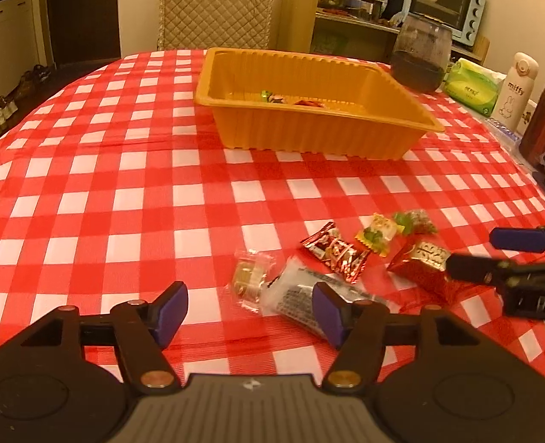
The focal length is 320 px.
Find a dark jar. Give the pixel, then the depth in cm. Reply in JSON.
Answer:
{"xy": [421, 55], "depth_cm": 54.1}

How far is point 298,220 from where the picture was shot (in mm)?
278

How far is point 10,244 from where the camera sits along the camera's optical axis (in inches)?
8.16

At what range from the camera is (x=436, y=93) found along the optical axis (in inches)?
24.02

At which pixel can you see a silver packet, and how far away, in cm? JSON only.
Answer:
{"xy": [298, 301], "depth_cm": 20.0}

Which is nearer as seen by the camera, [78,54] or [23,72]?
[23,72]

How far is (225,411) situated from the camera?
0.052 meters

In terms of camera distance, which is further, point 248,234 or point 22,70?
point 22,70

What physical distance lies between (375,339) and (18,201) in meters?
0.325

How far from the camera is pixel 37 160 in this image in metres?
0.277

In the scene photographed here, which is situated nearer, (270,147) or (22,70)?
(270,147)

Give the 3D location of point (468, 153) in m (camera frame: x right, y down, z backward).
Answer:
(0.310, -0.103, -0.425)

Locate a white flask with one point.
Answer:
[516, 86]

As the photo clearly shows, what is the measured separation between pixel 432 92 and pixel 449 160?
31.2 cm

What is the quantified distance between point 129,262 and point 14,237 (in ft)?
0.393

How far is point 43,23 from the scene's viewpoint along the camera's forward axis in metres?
1.932

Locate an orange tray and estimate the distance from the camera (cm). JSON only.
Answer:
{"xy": [319, 127], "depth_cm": 31.2}

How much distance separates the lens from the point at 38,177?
26.5 centimetres

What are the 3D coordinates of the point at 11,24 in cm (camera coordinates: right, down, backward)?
(-205.8, -156.9, -150.6)

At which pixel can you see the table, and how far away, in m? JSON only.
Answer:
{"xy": [89, 178], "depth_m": 0.276}

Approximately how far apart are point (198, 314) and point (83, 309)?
83mm

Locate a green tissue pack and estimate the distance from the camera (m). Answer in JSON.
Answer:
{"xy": [472, 86], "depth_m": 0.594}

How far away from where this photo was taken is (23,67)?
6.189 feet
